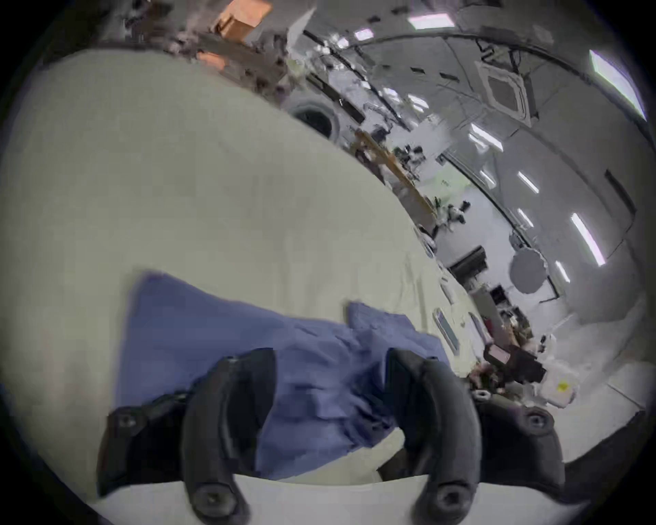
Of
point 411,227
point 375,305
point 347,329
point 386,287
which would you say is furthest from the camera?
point 411,227

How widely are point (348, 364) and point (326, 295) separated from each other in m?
0.086

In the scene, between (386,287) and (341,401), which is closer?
(341,401)

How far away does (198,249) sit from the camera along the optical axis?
147 mm

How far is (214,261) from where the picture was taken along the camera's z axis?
0.506 feet

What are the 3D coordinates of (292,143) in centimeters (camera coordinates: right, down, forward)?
(-10.1, -33.2, 47.6)

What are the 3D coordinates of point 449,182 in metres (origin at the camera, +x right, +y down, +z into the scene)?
(3.389, -2.235, 4.475)

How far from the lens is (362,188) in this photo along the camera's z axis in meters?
0.717

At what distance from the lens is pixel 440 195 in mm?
4549

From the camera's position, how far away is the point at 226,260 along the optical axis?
0.164 metres

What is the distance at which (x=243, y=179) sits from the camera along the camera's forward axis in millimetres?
238

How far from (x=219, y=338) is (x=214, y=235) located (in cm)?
9.8

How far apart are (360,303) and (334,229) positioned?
0.145 metres

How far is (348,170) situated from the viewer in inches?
29.34

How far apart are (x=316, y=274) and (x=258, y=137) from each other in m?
0.333

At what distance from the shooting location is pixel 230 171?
22.8 centimetres

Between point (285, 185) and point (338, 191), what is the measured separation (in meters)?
0.208

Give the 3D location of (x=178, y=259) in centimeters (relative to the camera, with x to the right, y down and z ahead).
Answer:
(-12.2, -0.2, 12.9)

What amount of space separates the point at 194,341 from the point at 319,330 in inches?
4.64

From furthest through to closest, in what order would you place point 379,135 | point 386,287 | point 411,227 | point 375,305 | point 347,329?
point 379,135
point 411,227
point 386,287
point 375,305
point 347,329

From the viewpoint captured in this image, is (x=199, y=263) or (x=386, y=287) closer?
(x=199, y=263)

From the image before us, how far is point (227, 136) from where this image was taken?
0.269 meters

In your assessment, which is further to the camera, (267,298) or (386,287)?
(386,287)
